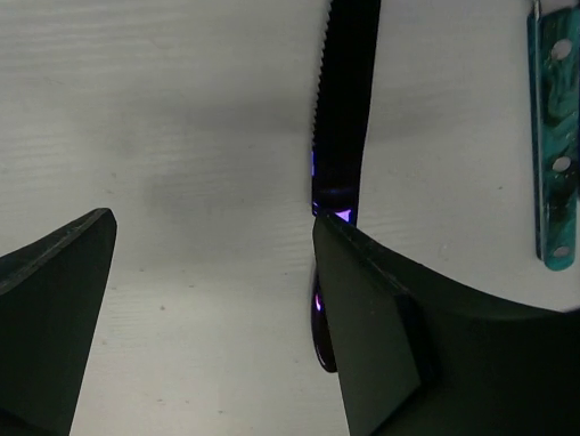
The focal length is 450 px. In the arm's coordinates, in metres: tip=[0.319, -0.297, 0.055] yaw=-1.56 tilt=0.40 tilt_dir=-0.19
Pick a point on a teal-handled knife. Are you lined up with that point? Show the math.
Teal-handled knife: at (553, 139)
Where the gripper would land: (210, 182)
Gap right in the image ≈ 0.124 m
Gap up in the image ≈ 0.020 m
Image right, in the arm's axes = (cos(yaw), sin(yaw)) = (cos(-1.56), sin(-1.56)) = (0.011, -1.000)
Image up, in the arm's axes = (-sin(yaw), cos(yaw)) = (1.000, 0.011)
Move = gap right × image right + gap up × image up = 0.124 × (0.011, -1.000) + 0.020 × (1.000, 0.011) = (0.021, -0.124) m
New position = tip + move = (0.319, -0.297) + (0.021, -0.124) = (0.340, -0.421) m
Length of the move = √(0.021² + (-0.124)²) = 0.126 m
Lined up (within 0.02 m)? 0.126 ≥ 0.02, so no
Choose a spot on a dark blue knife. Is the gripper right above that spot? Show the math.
Dark blue knife: at (350, 82)
Where the gripper would land: (210, 182)
Gap right in the image ≈ 0.048 m
Gap up in the image ≈ 0.040 m
Image right, in the arm's axes = (cos(yaw), sin(yaw)) = (cos(-1.56), sin(-1.56)) = (0.011, -1.000)
Image up, in the arm's axes = (-sin(yaw), cos(yaw)) = (1.000, 0.011)
Move = gap right × image right + gap up × image up = 0.048 × (0.011, -1.000) + 0.040 × (1.000, 0.011) = (0.041, -0.048) m
New position = tip + move = (0.319, -0.297) + (0.041, -0.048) = (0.360, -0.345) m
Length of the move = √(0.041² + (-0.048)²) = 0.063 m
Lined up (within 0.02 m)? 0.063 ≥ 0.02, so no
